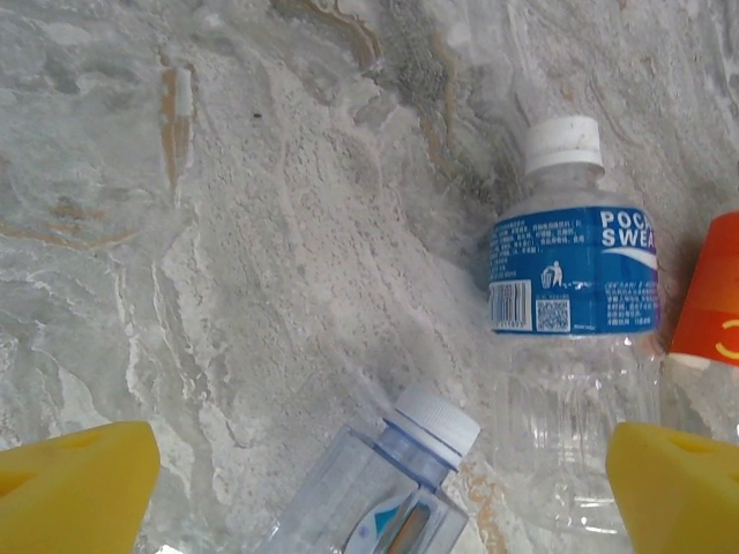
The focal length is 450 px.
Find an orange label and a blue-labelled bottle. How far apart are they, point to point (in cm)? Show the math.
Orange label: at (708, 306), depth ≈ 21.5 cm
Blue-labelled bottle: at (574, 272), depth ≈ 16.4 cm
Gap across the image ≈ 8.9 cm
Depth gap = 21.5 − 16.4 = 5.1 cm
Straight-line distance = √(gap across the image² + depth gap²) = √(8.9² + 5.1²) = 10.3 cm
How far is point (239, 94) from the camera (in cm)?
18.8
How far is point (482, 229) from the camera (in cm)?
21.6
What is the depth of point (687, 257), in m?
0.253
